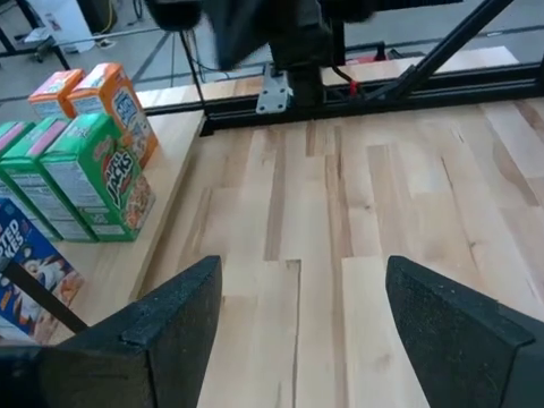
### Robot gripper fingers open to 120 millimetres: is the green cereal box near (x=91, y=164) too wide to fit between them? Reply YES or NO.
NO

### Tell me if the orange box near (x=103, y=94) is up or down from the green cereal box near (x=91, y=164) in this photo.
up

### To sit in the horizontal centre of the image, should the orange box near (x=103, y=94) move right or left?
right

### To get the green cereal box near (x=91, y=164) to the horizontal middle of the wrist-camera image, which way does it need to be moved sideways?
right

